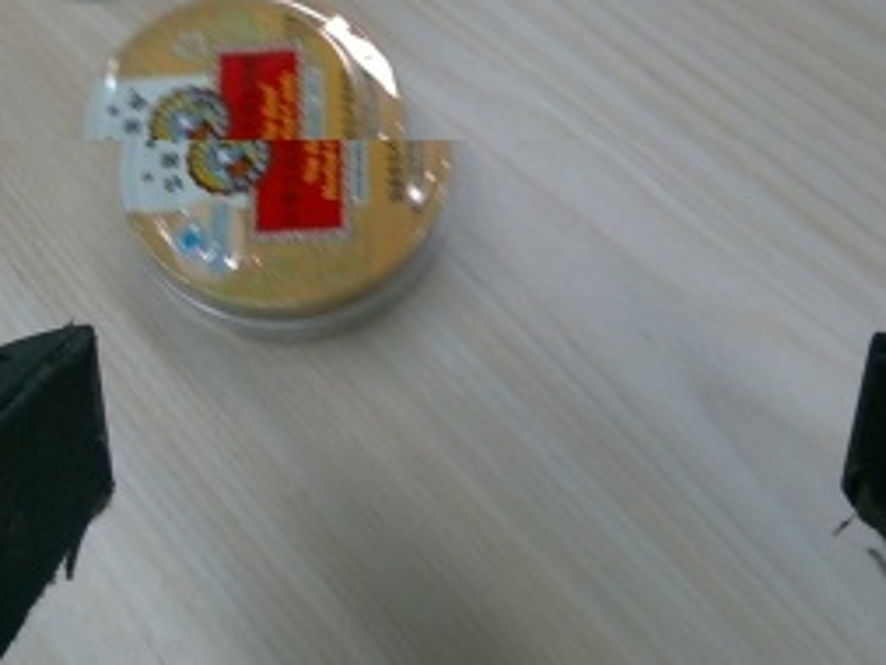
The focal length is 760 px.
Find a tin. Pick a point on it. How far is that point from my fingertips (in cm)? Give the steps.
Where the fingertips would meet: at (465, 352), depth ≈ 11.2 cm
Tin: at (271, 183), depth ≈ 16.2 cm
Forward = object depth - fingertip depth = 16.2 - 11.2 = 5.0 cm
Right of the fingertips ≈ -3.7 cm
Down from the fingertips ≈ -3.3 cm
Straight-line distance = sqrt(forward^2 + right^2 + down^2) = sqrt(5.0^2 + (-3.7)^2 + (-3.3)^2) = 7.0 cm
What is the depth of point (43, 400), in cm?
7.7
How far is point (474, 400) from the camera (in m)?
0.167
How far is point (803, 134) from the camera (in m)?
0.192
